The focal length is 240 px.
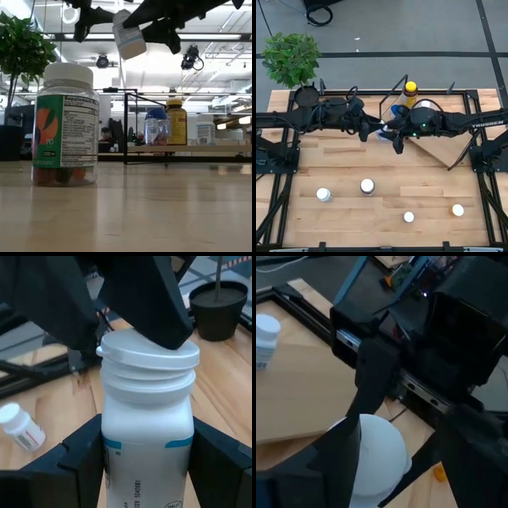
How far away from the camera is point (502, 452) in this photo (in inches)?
2.72

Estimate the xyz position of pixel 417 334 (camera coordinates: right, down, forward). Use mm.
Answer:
(25, -32, 162)

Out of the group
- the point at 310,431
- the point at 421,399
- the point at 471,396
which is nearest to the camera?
the point at 471,396

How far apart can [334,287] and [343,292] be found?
1.776 feet

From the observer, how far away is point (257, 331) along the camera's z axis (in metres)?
0.34

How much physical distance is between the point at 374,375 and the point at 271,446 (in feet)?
0.95

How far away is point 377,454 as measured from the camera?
104 millimetres

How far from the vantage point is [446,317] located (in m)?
0.14

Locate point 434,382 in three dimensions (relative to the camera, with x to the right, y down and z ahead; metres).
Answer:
(0.036, 0.000, 0.164)

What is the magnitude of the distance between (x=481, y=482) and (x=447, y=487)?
0.53 meters

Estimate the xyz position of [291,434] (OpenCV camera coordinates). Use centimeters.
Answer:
(-13.5, 7.8, 35.1)

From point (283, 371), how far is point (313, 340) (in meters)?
0.19

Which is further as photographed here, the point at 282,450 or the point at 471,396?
the point at 282,450

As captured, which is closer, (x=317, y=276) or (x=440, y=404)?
(x=440, y=404)

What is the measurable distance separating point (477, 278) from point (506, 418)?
0.293 ft

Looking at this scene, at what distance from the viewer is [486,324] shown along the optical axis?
12.3 cm

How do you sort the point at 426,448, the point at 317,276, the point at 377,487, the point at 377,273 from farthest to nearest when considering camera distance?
the point at 377,273
the point at 317,276
the point at 426,448
the point at 377,487

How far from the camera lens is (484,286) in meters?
0.12

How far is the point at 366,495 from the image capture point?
0.331 feet

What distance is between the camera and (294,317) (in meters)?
0.60

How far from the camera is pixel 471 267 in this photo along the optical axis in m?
0.12

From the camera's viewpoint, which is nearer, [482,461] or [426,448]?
[482,461]
